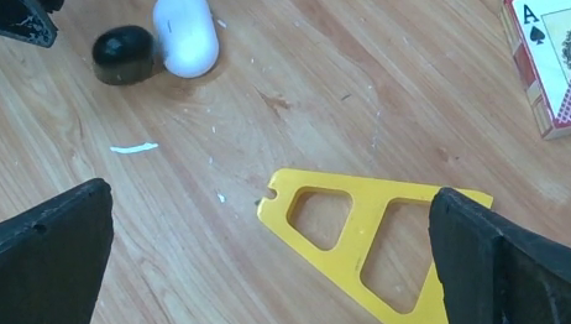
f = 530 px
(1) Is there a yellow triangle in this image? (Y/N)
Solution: Y
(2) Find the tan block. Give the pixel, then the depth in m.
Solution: Not found
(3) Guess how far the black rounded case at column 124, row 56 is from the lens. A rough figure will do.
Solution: Around 0.34 metres
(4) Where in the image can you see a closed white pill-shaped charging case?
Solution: column 186, row 30
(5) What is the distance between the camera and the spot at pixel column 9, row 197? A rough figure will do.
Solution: Around 0.36 metres
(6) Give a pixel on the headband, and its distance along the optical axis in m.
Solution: Not in this picture
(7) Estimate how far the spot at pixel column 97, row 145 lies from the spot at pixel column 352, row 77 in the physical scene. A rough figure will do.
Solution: Around 0.18 metres
